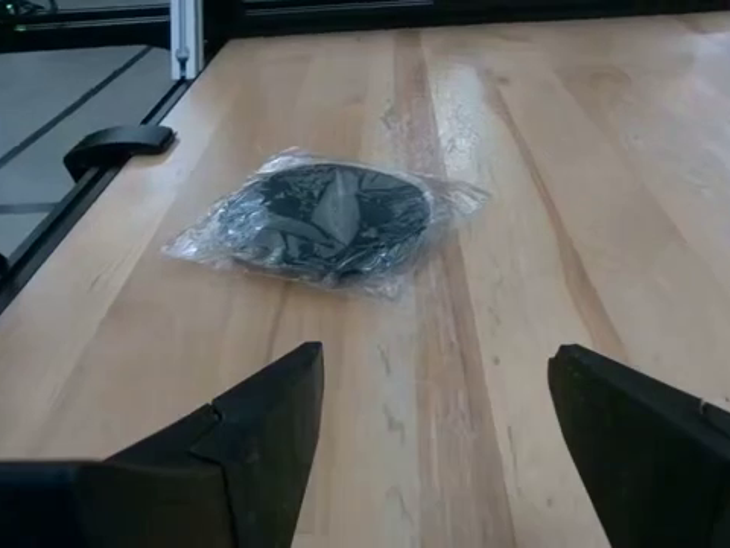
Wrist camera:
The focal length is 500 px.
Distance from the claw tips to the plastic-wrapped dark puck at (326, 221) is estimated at 112 mm.
